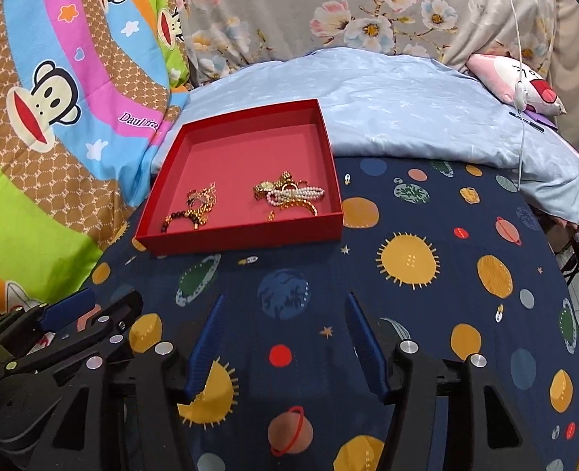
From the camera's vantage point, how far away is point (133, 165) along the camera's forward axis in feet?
1.314

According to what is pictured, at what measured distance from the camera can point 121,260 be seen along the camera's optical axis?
299 mm

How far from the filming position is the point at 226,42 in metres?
0.850

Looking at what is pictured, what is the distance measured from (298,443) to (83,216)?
0.442 metres

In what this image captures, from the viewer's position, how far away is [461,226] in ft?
0.847

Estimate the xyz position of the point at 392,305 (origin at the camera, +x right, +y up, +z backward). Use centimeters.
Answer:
(9.3, -6.3, -20.9)

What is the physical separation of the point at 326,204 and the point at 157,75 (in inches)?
26.57

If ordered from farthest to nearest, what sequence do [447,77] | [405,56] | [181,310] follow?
[405,56], [447,77], [181,310]

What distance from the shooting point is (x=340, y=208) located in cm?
24.3

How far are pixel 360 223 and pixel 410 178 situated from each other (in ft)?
0.434

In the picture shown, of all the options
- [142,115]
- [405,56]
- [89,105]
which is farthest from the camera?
[405,56]

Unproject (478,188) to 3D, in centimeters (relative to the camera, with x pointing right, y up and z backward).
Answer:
(29.5, 7.3, -30.5)

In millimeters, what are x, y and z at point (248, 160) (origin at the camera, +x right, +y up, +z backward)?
(-63, 116, -372)

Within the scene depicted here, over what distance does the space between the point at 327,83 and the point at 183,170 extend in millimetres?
517

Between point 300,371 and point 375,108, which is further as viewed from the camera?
point 375,108

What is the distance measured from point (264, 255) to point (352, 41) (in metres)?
1.053

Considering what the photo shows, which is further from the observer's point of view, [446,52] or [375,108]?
[446,52]

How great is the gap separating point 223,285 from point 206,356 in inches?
6.80

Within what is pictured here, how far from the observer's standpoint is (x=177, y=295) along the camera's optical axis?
24.8 cm

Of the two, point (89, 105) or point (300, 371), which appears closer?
point (300, 371)

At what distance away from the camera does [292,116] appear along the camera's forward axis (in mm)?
388

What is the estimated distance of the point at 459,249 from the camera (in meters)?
0.237

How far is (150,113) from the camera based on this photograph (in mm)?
505
